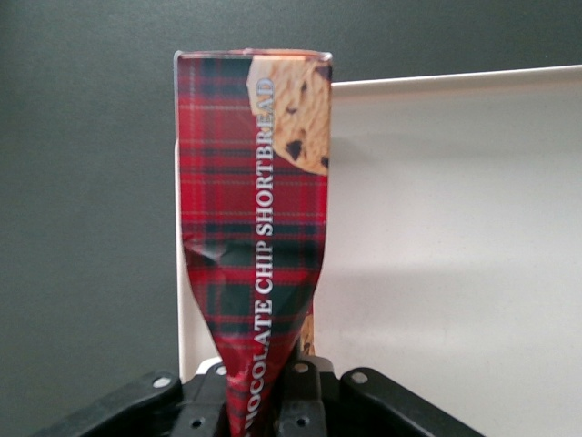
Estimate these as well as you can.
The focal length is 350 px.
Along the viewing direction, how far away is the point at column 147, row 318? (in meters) Estimated at 0.215 m.
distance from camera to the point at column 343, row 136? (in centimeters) Looks like 21.5 cm.
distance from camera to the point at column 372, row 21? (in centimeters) Maybe 21.8 cm.
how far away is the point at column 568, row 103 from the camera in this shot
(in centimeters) Somewhere near 20.8 cm.
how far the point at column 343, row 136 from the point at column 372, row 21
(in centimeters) I'd say 7.5 cm.
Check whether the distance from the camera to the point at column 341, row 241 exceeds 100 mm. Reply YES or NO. YES.
